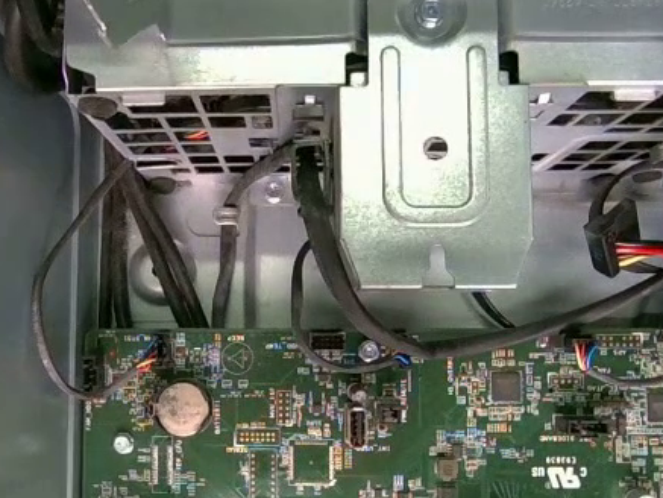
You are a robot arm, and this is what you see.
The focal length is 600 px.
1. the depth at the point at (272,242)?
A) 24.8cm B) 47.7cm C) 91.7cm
A
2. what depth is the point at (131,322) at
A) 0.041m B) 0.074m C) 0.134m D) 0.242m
D
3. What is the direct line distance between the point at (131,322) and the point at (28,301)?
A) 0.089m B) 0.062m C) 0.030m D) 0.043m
B
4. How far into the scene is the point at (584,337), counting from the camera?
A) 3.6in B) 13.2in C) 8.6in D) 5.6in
C
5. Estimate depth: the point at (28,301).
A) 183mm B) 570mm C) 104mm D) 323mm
A
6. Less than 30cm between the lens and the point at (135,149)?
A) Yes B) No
A
